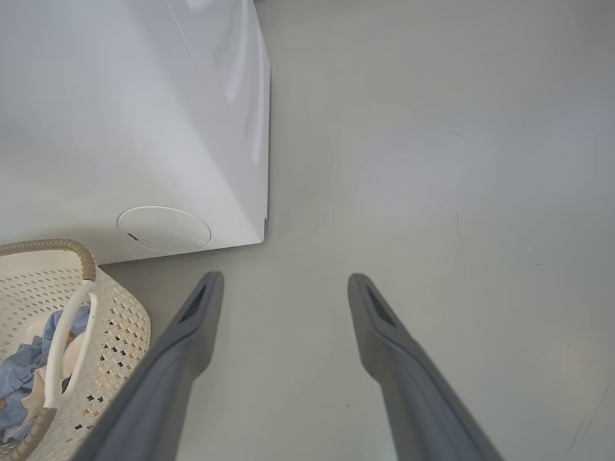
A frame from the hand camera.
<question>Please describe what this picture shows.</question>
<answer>The picture shows two dark gripper fingers above a smooth grey floor, with a large white appliance at the upper left and a cream-coloured perforated basket holding blue fabric at the lower left.</answer>
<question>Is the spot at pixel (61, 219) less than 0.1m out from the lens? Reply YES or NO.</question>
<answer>NO.</answer>
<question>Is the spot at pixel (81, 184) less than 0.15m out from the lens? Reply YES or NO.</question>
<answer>NO.</answer>
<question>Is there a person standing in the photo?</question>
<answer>No, there is not.</answer>
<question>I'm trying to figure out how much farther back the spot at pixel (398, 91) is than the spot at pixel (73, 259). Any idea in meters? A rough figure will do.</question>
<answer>0.20m.</answer>
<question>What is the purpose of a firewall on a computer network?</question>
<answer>A firewall monitors network traffic and blocks connections that its security rules do not permit.</answer>
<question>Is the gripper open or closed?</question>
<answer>The gripper is open.</answer>
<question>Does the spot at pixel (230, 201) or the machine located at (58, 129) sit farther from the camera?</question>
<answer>The spot at pixel (230, 201).</answer>
